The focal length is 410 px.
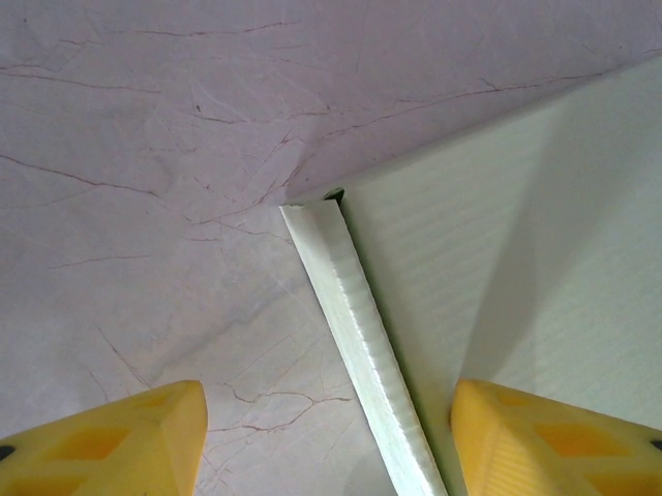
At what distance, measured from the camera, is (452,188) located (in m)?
0.09

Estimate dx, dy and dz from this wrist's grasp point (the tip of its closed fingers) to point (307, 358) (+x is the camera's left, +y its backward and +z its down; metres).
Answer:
(0.006, -0.030, -0.002)

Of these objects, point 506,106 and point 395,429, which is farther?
point 506,106

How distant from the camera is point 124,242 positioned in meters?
0.11

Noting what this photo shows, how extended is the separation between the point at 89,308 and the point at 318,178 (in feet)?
0.23

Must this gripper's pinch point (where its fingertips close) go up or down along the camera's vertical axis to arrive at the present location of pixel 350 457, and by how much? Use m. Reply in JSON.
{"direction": "down", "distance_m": 0.032}

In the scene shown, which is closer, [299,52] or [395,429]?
[395,429]

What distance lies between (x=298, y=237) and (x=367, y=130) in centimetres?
4.1

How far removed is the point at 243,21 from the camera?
11.1 centimetres

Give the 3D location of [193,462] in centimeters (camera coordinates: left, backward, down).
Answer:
(2.8, -8.7, 4.6)

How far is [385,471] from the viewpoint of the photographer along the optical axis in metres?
0.13

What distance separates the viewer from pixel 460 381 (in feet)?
0.29

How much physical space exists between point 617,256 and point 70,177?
14.0cm

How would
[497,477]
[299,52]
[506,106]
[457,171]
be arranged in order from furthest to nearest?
1. [506,106]
2. [299,52]
3. [457,171]
4. [497,477]

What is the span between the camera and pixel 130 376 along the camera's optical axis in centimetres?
10.9

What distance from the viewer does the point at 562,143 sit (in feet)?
0.33

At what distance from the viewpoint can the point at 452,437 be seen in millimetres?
96

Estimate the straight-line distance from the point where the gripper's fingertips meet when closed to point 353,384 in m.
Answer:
0.04

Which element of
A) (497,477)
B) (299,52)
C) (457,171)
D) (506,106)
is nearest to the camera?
(497,477)

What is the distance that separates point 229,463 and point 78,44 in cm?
12.0

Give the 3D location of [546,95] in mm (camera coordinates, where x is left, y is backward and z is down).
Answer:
(-79, -144, -55)

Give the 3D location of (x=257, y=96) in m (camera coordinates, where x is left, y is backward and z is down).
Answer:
(0.019, -0.114, -0.043)

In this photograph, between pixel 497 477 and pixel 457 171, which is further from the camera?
pixel 457 171

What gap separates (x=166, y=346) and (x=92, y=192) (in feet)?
0.15

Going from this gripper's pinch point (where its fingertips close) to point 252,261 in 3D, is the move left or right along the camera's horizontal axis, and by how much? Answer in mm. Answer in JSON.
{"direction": "left", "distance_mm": 21}

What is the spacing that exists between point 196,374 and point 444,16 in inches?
5.28

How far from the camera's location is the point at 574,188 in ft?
0.33
